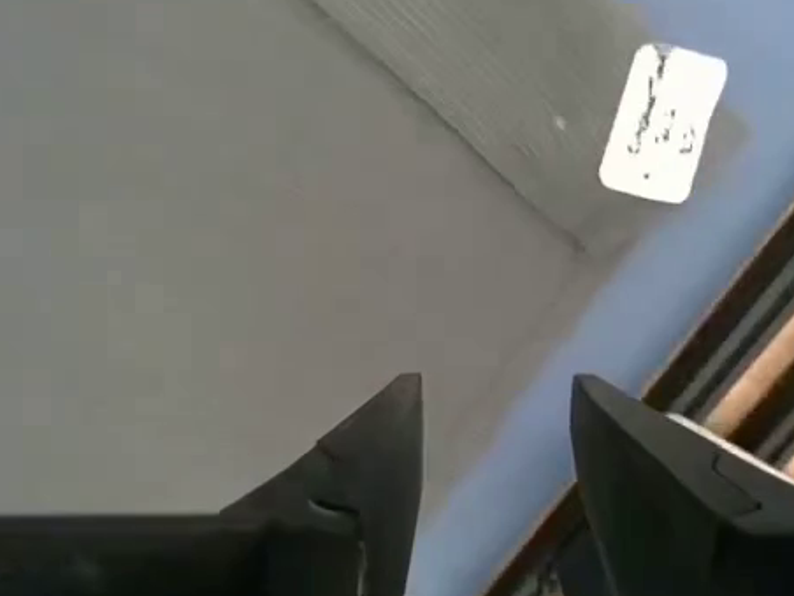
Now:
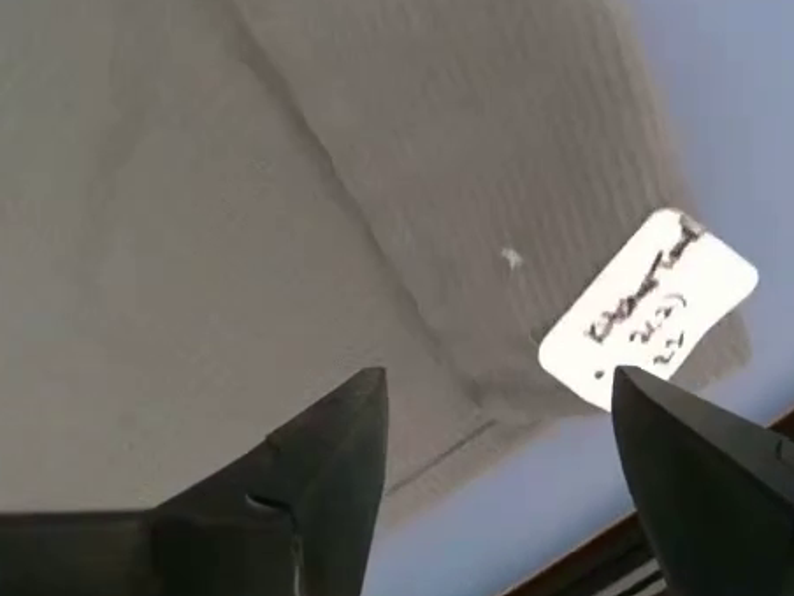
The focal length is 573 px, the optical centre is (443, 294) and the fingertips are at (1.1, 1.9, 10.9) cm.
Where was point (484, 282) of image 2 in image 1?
[546, 144]
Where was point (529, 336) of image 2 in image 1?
[593, 173]
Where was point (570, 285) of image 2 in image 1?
[603, 123]
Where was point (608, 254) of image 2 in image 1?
[618, 92]
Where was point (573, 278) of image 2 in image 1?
[603, 118]
